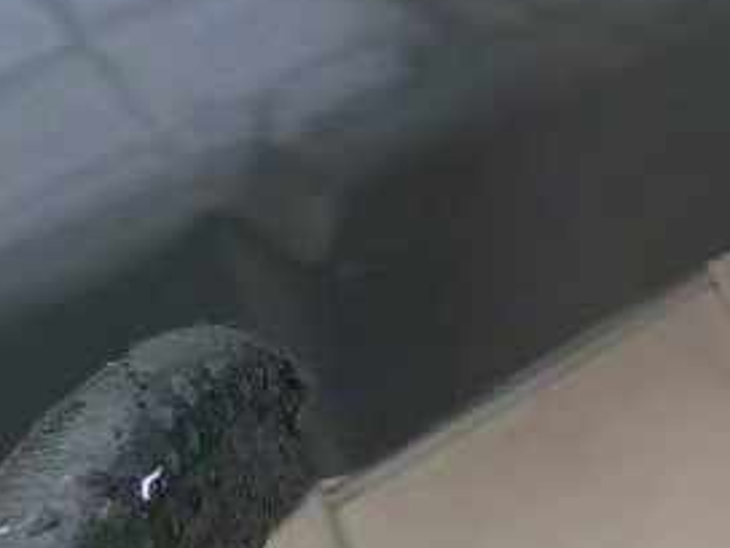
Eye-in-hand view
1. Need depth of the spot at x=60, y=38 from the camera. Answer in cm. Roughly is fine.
32 cm
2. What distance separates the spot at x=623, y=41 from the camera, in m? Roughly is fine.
0.30 m
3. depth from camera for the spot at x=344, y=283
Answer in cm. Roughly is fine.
30 cm
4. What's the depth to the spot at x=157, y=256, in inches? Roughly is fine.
11 in
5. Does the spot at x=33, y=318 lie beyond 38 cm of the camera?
No
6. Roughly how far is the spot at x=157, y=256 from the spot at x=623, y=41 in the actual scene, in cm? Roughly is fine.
14 cm
